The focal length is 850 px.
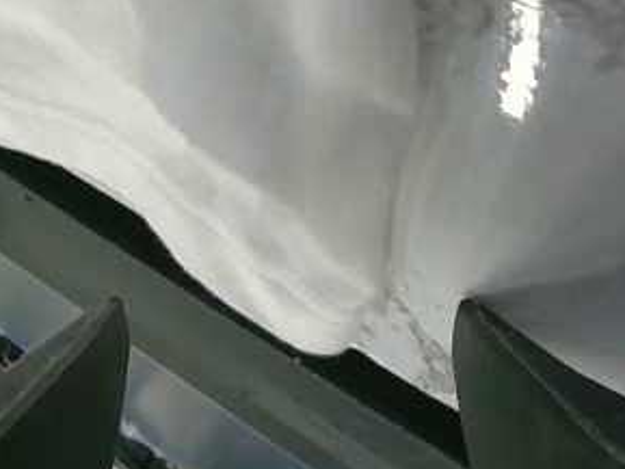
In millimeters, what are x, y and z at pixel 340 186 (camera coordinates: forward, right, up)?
(126, 4, 7)

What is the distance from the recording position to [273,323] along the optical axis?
0.582 ft

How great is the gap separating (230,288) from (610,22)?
0.374 ft

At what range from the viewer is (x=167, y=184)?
0.553 feet

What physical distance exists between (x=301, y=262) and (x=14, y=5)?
6.9 cm

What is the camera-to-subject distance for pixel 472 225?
127 millimetres

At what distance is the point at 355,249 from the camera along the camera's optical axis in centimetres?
14.1

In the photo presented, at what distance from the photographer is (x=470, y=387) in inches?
5.49

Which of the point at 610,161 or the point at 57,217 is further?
the point at 57,217

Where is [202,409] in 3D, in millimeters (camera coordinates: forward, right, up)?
(398, -52, -82)

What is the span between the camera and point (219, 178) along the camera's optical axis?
150 mm

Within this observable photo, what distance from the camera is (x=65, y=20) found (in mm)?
135

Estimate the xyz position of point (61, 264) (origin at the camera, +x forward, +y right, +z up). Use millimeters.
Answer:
(334, -99, -12)

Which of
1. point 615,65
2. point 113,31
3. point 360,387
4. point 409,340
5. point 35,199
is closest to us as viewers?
point 615,65

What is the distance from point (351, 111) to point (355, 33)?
0.59 inches

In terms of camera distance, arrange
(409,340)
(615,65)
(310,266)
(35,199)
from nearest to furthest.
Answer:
(615,65) < (310,266) < (409,340) < (35,199)

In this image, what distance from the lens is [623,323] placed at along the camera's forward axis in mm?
122

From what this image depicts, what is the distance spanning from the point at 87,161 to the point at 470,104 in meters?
0.105

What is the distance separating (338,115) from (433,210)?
2.6cm

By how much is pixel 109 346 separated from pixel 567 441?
7.3 centimetres

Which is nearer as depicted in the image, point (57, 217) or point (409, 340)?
point (409, 340)

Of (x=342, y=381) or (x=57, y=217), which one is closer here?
(x=342, y=381)

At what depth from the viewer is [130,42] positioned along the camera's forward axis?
0.121 meters
